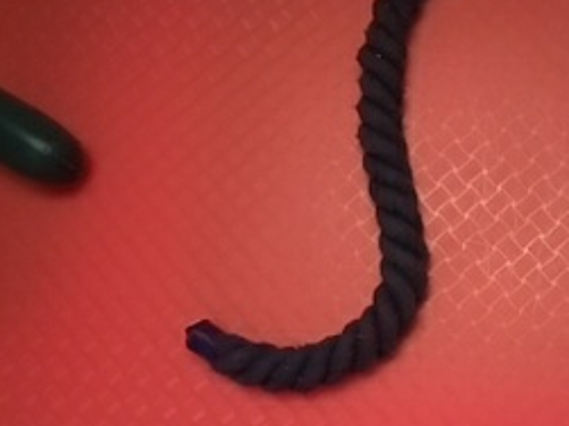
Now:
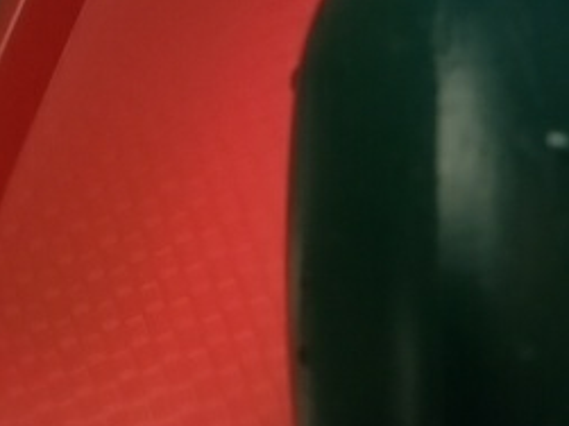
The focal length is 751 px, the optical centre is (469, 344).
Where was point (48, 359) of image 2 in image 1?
[0, 344]
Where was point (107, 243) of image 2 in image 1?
[19, 242]
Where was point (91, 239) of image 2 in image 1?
[6, 244]
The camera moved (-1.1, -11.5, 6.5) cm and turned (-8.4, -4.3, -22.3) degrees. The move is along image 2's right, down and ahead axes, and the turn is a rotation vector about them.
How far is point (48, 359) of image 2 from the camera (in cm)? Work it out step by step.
Match in image 1: (0, 344)
Lens distortion: too large to triangulate
Estimated depth: about 23.5 cm
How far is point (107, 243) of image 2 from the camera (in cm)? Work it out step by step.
Match in image 1: (19, 242)
Lens distortion: too large to triangulate
Estimated depth: about 23.1 cm
